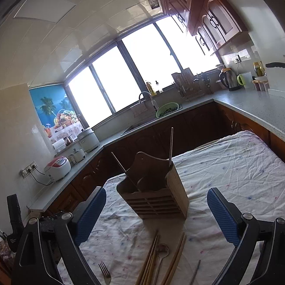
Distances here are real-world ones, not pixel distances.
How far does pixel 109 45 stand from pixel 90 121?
1.476 meters

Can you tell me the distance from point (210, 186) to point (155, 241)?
0.715ft

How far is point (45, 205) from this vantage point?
2.579 ft

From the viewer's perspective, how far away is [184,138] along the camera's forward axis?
1416 millimetres

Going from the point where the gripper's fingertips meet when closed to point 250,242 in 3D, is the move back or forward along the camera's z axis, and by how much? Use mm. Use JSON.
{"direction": "back", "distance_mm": 90}

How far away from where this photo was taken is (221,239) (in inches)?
7.34

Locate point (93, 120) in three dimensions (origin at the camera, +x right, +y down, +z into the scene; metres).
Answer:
(-0.964, -0.430, 2.500)

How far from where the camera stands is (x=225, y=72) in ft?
3.561

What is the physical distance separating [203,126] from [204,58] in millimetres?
1163

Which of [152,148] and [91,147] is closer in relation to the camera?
[152,148]

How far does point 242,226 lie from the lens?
52mm

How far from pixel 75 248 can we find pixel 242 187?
376 millimetres

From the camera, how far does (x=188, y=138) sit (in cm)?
139.9

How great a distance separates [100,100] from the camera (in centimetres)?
230.1

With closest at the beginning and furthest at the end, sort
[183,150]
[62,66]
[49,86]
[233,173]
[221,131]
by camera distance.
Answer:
[233,173] → [221,131] → [183,150] → [62,66] → [49,86]

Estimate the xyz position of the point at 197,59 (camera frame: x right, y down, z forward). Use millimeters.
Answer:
(790, -1270, 1645)

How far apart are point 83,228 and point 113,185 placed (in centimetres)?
63.3

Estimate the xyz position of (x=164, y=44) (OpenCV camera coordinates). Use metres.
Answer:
(0.295, -1.542, 1.691)

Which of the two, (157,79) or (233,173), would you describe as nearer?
(233,173)

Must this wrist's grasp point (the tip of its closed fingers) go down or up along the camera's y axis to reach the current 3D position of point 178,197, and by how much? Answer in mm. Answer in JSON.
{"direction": "down", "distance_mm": 82}

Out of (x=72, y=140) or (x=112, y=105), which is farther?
(x=112, y=105)

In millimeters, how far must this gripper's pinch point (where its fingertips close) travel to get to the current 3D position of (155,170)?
206

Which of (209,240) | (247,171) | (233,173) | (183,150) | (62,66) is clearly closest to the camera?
(209,240)

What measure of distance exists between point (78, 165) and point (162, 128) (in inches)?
41.12

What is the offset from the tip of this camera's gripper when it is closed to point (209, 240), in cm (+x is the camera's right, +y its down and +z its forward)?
(12.2, 16.0, 7.5)

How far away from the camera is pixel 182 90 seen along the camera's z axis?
1573mm

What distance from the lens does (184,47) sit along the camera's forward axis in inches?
64.14
